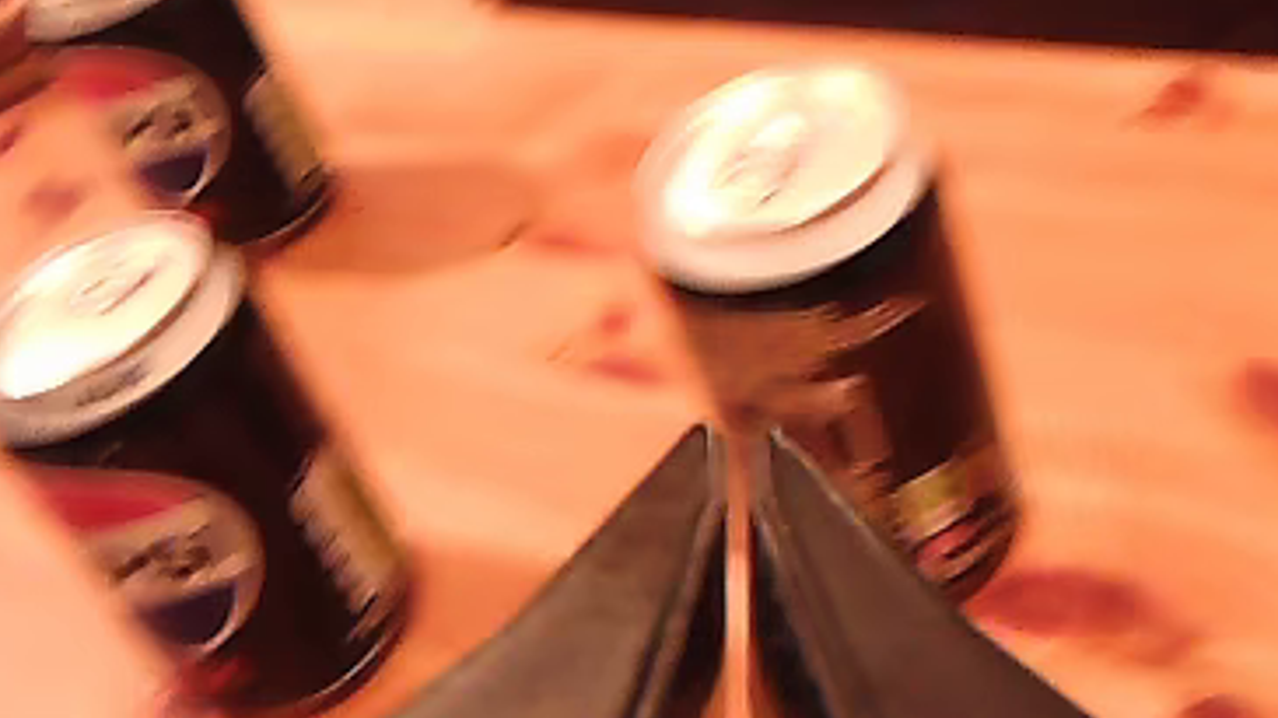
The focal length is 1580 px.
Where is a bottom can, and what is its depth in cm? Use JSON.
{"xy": [145, 397], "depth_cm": 32.6}
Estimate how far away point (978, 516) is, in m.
0.342
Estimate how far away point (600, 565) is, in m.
0.103
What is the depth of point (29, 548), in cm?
46.2
